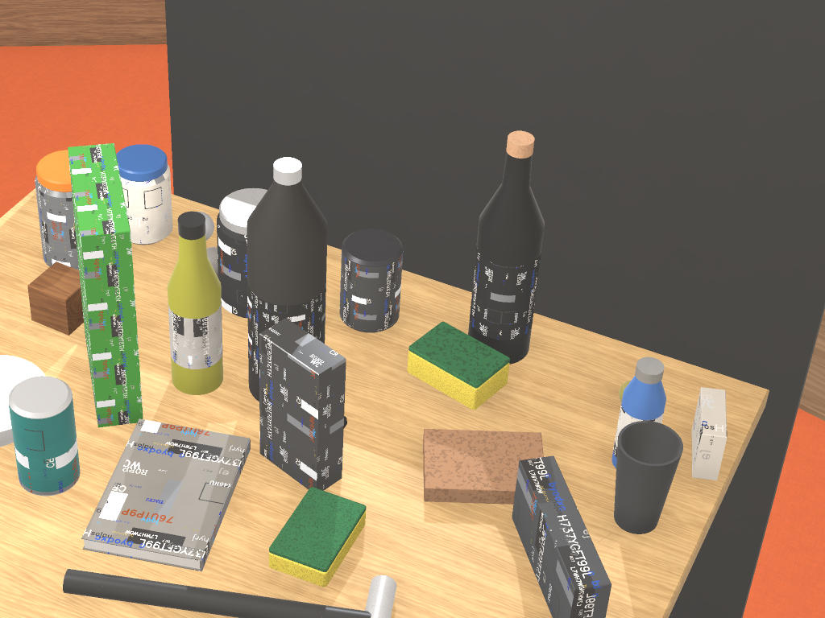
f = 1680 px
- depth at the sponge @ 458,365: 6.4ft
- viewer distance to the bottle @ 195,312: 6.1ft
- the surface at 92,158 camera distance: 6.0ft
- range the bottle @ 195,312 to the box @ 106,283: 0.4ft
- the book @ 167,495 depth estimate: 5.9ft
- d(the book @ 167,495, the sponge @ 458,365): 1.2ft
